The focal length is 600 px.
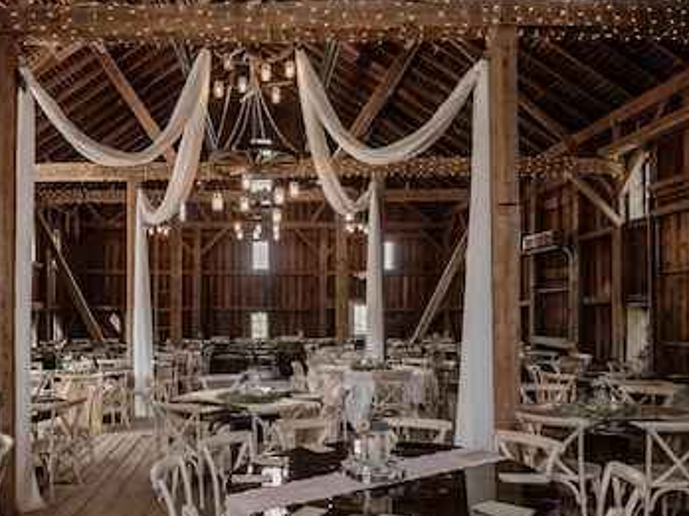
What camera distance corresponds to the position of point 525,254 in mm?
13141

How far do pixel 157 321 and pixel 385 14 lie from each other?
46.7ft

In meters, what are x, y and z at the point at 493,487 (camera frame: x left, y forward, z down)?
(-0.70, 2.93, 1.11)

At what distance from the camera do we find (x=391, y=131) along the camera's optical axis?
51.3 feet

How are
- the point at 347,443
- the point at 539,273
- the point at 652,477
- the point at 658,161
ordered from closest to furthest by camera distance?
the point at 347,443 → the point at 652,477 → the point at 658,161 → the point at 539,273

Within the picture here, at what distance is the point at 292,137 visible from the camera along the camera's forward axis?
55.4 feet

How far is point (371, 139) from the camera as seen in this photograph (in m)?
15.9

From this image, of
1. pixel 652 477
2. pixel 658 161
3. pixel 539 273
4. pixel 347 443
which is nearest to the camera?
pixel 347 443

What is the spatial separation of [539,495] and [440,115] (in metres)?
3.23

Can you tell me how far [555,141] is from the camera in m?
12.4

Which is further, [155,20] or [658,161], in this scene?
[658,161]

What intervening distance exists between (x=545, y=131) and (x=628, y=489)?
25.9ft

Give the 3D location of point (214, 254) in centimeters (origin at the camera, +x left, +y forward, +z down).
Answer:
(391, 1772, -9)

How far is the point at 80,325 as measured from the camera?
1648 centimetres

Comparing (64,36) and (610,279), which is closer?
(64,36)

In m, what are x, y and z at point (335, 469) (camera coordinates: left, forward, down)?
(0.05, 3.14, 1.13)

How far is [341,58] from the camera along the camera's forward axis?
1276 centimetres

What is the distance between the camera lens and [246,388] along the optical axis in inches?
224

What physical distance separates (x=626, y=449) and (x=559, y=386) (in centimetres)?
88

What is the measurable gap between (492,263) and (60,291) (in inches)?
551

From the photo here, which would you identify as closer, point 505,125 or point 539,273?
point 505,125

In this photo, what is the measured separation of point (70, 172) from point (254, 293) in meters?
8.65

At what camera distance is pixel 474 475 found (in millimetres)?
3115
